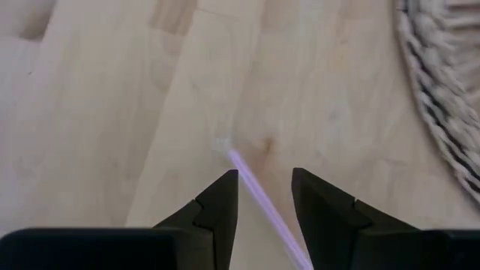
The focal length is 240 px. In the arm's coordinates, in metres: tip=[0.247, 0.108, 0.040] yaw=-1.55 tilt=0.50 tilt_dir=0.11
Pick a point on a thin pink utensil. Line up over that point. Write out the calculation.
Thin pink utensil: at (259, 195)
Spot straight below the gripper: (261, 176)
Error right in the image ~ -0.001 m
Error up in the image ~ -0.011 m
Image right, in the arm's axes = (cos(yaw), sin(yaw)) = (cos(-1.55), sin(-1.55)) = (0.021, -1.000)
Image up, in the arm's axes = (-sin(yaw), cos(yaw)) = (1.000, 0.021)
Move = error right * image right + error up * image up = -0.001 * (0.021, -1.000) + (-0.011) * (1.000, 0.021) = (-0.011, 0.001) m
New position = tip + move = (0.247, 0.108) + (-0.011, 0.001) = (0.236, 0.109) m
Length of the move = sqrt((-0.011)**2 + 0.001**2) = 0.011 m
Lined up to begin with (within 0.02 m)? 0.011 < 0.02, so yes
